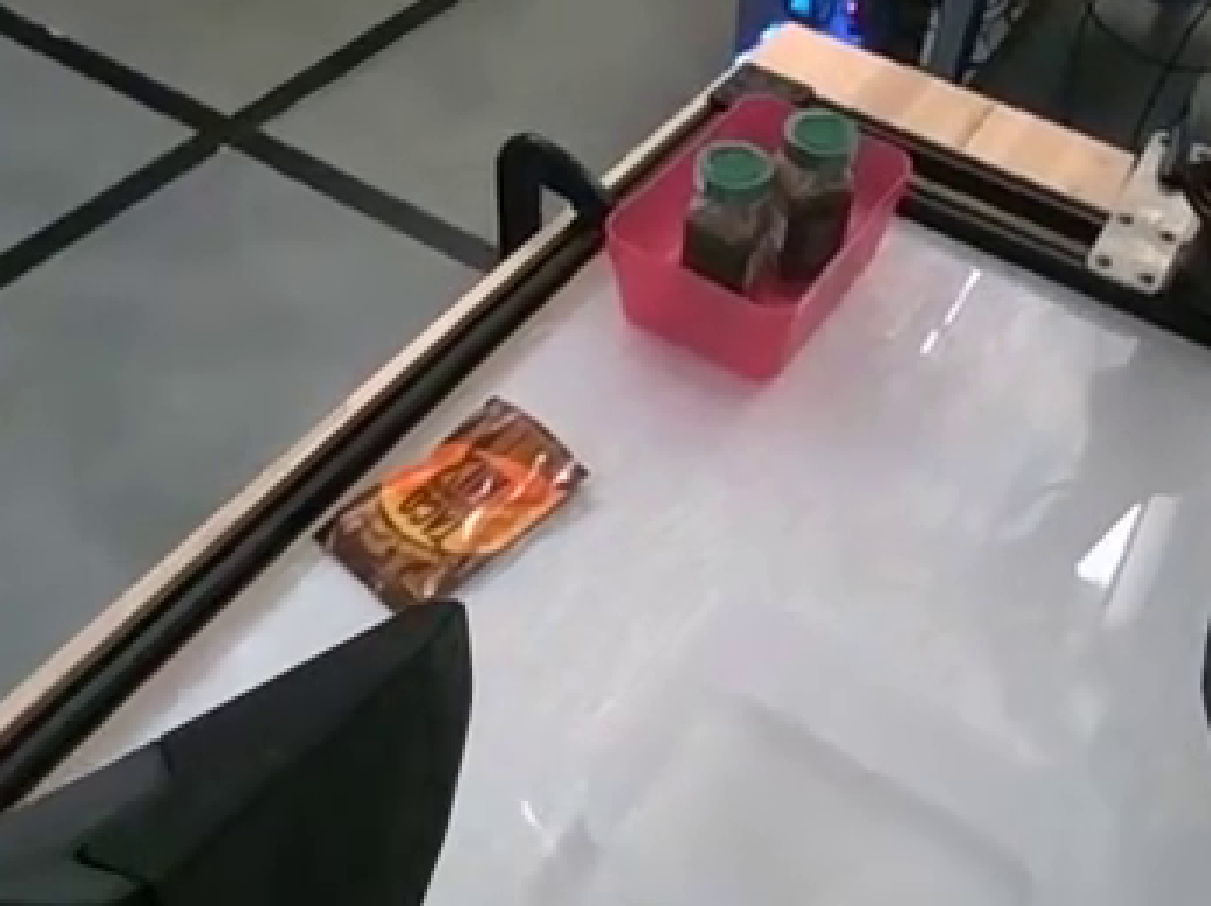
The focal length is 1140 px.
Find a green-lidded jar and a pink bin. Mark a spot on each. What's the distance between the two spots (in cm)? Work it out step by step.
Green-lidded jar: at (733, 173), depth ≈ 63.4 cm
Pink bin: at (743, 330), depth ≈ 65.8 cm
Difference in the image plane ≈ 8.6 cm
Depth difference = 65.8 − 63.4 = 2.4 cm
Total distance = √(difference in the image plane² + depth difference²) = √(8.6² + 2.4²) = 8.9 cm
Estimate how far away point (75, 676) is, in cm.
50.9
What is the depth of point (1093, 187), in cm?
84.2
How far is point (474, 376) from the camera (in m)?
0.665
